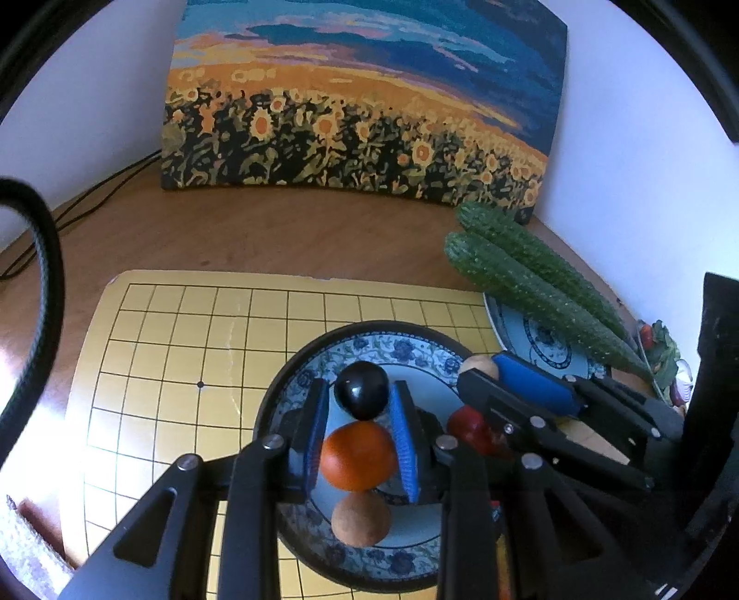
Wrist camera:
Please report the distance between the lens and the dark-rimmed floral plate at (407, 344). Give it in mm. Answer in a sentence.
The dark-rimmed floral plate at (407, 344) has a depth from the camera of 168 mm.

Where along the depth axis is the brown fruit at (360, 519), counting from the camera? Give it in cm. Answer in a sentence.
Looking through the camera, the brown fruit at (360, 519) is about 9.1 cm away.

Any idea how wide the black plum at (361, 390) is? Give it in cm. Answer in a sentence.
From the image, the width of the black plum at (361, 390) is estimated at 2.4 cm.

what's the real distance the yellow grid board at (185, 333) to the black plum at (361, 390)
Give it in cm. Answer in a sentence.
A string stretched from the yellow grid board at (185, 333) to the black plum at (361, 390) would measure 11.1 cm.

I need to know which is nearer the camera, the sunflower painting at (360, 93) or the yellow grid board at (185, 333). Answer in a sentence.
In this photo, of the sunflower painting at (360, 93) and the yellow grid board at (185, 333), the one closer to the camera is the yellow grid board.

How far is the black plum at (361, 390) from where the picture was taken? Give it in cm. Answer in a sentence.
The black plum at (361, 390) lies at roughly 11.2 cm from the camera.

